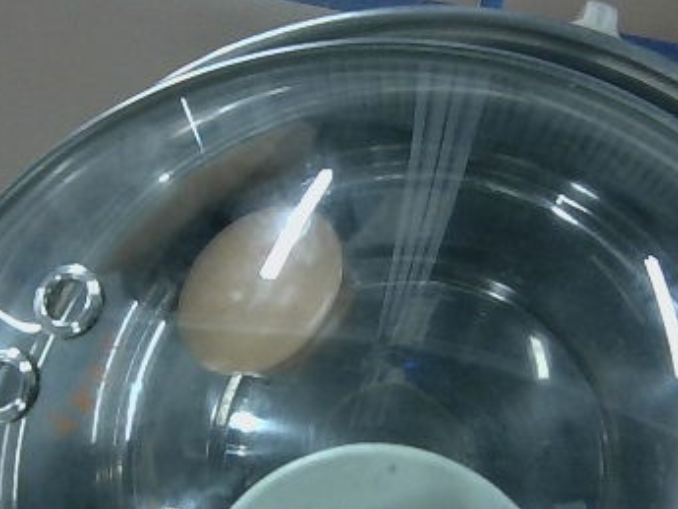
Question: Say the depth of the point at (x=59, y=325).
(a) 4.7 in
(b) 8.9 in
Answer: b

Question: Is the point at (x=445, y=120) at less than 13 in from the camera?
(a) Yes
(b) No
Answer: a

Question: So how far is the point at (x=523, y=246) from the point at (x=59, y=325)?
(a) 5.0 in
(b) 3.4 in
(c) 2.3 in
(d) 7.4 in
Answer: a

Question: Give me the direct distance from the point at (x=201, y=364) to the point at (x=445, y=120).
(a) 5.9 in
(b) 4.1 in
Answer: b

